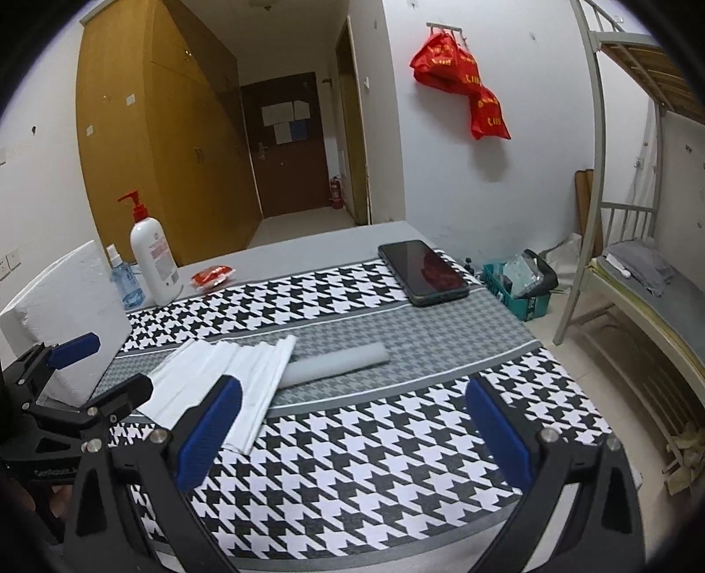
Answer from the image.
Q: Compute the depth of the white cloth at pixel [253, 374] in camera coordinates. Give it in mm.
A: Its depth is about 232 mm.
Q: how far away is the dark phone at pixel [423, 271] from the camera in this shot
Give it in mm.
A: 343 mm.
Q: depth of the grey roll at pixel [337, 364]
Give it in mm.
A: Estimated at 232 mm.
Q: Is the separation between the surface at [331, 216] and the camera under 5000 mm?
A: yes
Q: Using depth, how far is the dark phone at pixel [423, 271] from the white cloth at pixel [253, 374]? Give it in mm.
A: Estimated: 240 mm.
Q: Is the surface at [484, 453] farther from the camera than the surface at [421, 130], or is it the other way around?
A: The surface at [421, 130] is farther.
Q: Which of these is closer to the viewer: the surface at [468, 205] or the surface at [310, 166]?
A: Looks like the surface at [468, 205].
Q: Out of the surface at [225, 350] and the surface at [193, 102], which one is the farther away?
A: Farther: the surface at [193, 102]
